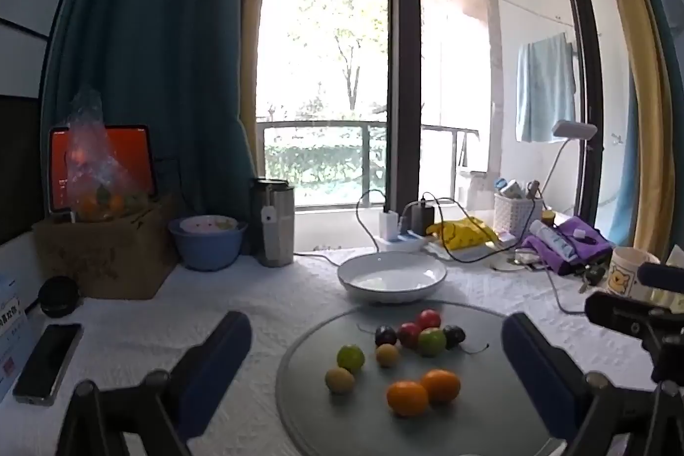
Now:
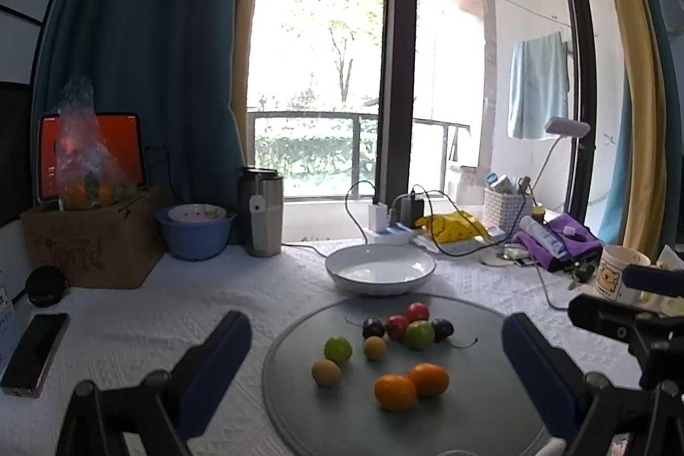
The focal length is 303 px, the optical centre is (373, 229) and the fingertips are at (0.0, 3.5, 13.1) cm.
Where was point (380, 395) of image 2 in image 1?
[393, 402]
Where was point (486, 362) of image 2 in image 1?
[497, 367]
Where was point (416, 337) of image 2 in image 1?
[428, 344]
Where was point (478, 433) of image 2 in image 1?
[490, 437]
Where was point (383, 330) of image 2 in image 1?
[395, 337]
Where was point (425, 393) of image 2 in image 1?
[437, 398]
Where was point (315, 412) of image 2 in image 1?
[329, 418]
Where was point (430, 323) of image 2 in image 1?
[442, 329]
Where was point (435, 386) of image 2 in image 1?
[447, 392]
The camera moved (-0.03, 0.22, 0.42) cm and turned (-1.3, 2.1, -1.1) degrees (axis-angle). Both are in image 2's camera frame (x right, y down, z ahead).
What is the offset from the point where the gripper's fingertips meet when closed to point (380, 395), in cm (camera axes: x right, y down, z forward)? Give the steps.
In image 1: (393, 402)
Lens distortion: too large to triangulate
Depth ≈ 22.6 cm
Right of the camera ≈ 0.6 cm
Down from the camera ≈ 13.9 cm
Offset = (right, down, depth) − fingertips = (0.6, 13.9, 22.6) − (0.0, 3.5, 13.1) = (0.6, 10.4, 9.5) cm
Would closing now pinch that exact spot? no
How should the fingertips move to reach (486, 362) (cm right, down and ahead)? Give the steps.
In image 1: (497, 367)
Lens distortion: too large to triangulate
Depth ≈ 29.0 cm
Right of the camera ≈ 12.3 cm
Down from the camera ≈ 14.5 cm
Offset = (right, down, depth) − fingertips = (12.3, 14.5, 29.0) − (0.0, 3.5, 13.1) = (12.3, 11.0, 15.9) cm
Would closing now pinch that exact spot? no
